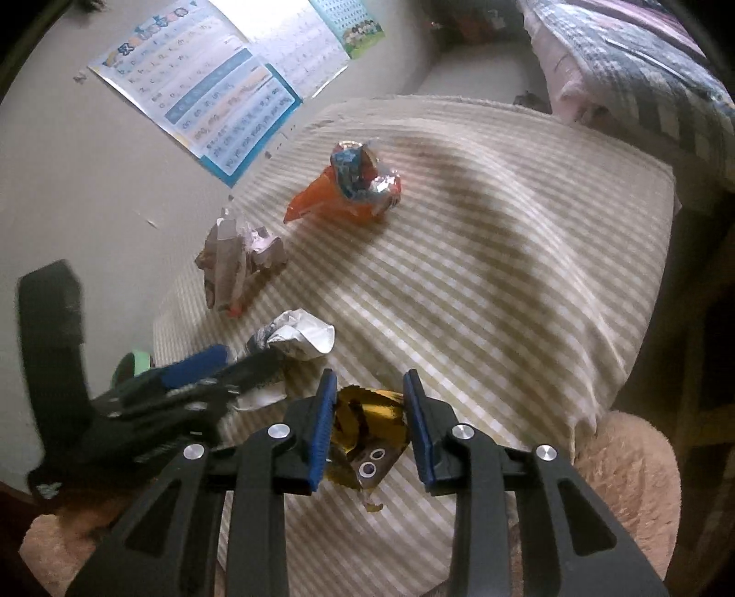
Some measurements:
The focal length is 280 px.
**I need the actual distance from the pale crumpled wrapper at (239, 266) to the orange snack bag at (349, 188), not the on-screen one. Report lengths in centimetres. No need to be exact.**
12 cm.

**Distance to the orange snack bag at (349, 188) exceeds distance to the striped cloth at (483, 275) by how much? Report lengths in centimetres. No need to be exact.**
4 cm.

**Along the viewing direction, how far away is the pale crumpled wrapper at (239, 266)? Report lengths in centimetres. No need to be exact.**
24 cm.

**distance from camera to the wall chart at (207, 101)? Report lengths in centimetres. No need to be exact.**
49 cm.

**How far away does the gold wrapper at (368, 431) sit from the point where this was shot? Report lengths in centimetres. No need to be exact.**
12 cm.

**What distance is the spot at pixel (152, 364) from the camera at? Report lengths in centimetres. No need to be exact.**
35 cm.

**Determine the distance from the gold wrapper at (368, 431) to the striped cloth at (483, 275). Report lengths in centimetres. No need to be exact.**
11 cm.

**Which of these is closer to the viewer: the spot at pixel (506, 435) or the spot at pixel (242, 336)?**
The spot at pixel (506, 435).

